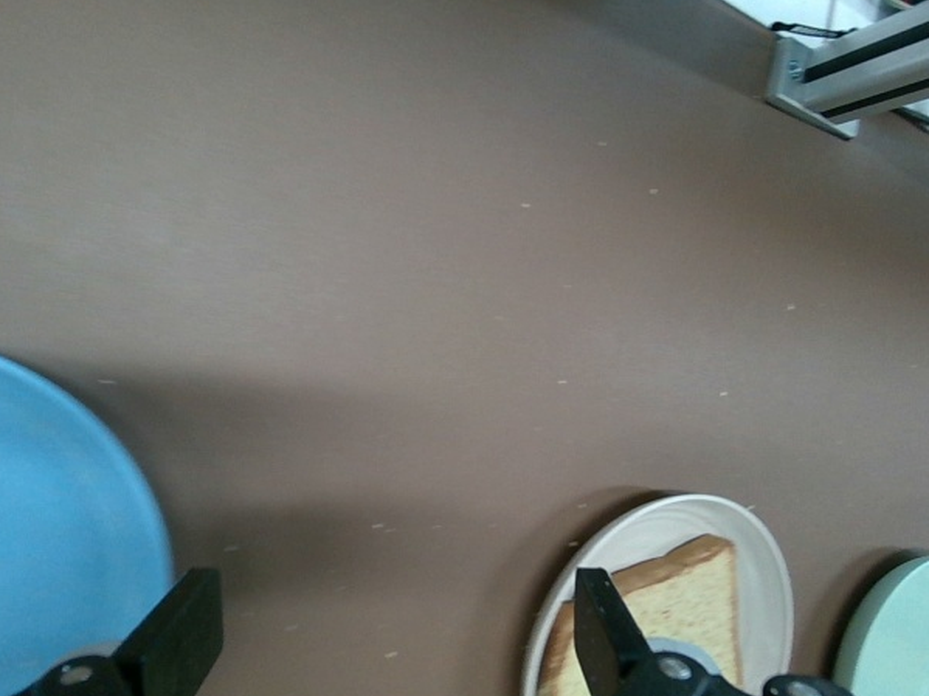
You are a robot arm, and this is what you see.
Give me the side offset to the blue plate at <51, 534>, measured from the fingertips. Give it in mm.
138mm to the left
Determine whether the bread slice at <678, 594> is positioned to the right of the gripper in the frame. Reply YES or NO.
YES
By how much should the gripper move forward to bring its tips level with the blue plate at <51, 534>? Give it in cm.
6.2cm
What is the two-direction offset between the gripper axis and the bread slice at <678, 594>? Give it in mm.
150mm to the right; 93mm down
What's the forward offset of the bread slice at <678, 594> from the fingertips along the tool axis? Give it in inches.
6.9in
